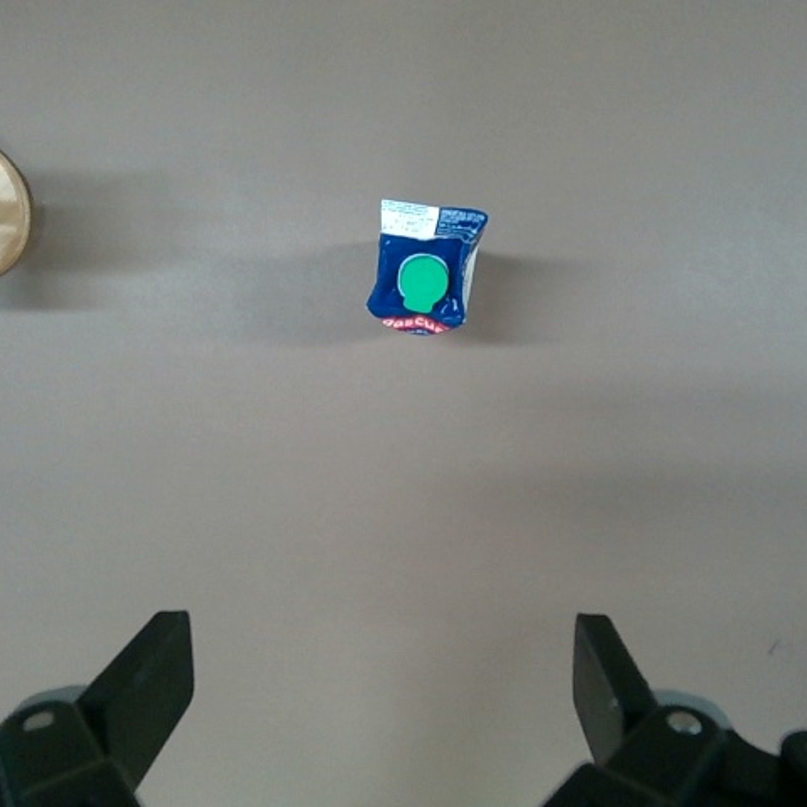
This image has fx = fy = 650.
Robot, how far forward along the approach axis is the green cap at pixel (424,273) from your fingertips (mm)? ~261mm
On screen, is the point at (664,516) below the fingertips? no
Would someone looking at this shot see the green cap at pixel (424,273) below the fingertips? no
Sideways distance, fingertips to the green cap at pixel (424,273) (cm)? right by 1.0cm
